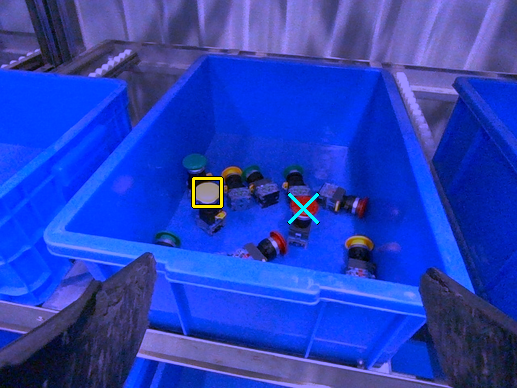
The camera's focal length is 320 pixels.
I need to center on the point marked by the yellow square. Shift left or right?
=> Left
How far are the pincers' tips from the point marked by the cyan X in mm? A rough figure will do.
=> 356 millimetres
